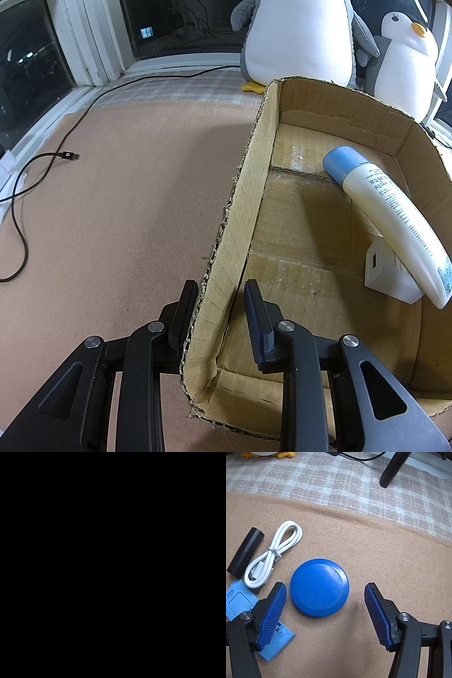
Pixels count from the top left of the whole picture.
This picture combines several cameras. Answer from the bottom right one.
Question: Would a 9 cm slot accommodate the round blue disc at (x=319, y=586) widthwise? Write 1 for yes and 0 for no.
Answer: 1

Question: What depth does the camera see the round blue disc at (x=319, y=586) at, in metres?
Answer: 0.124

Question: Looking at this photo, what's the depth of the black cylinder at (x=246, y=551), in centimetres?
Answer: 13.7

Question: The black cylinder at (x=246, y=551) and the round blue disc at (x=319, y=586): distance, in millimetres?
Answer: 76

